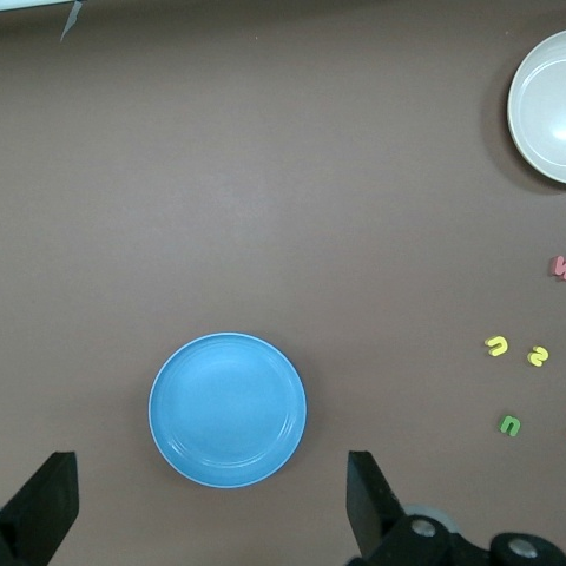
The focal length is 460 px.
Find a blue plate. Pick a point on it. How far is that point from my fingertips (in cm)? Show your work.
Where the fingertips would meet: at (214, 461), depth ≈ 16.4 cm
Blue plate: at (228, 395), depth ≈ 59.1 cm
Ahead = object depth − fingertip depth = 59.1 − 16.4 = 42.7 cm
Right of the fingertips ≈ -0.9 cm
Down from the fingertips ≈ 7.6 cm
Distance = √(ahead² + right² + down²) = √(42.7² + (-0.9)² + 7.6²) = 43.4 cm
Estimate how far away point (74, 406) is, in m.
0.590
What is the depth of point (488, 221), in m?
0.600
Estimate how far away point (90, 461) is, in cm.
59.3
